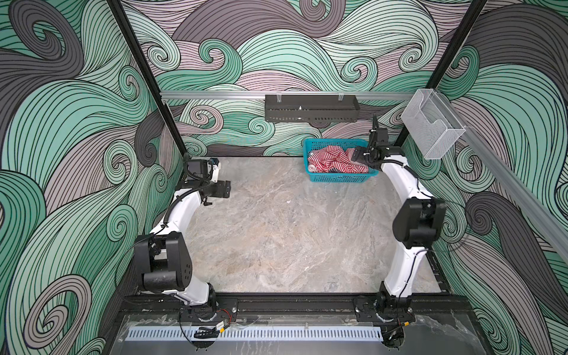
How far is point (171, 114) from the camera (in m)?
1.061
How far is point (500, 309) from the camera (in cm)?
66.2
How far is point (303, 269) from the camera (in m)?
0.839
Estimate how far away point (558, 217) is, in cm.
52.6
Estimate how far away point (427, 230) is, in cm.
54.0
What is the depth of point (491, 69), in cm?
69.1
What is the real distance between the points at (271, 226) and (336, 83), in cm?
69.3
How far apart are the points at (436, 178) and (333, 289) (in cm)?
64.6
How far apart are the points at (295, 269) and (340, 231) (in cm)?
25.9
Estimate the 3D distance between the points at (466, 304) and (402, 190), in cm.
56.4
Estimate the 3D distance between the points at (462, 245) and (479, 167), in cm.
29.5
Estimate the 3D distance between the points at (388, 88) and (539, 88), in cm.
46.9
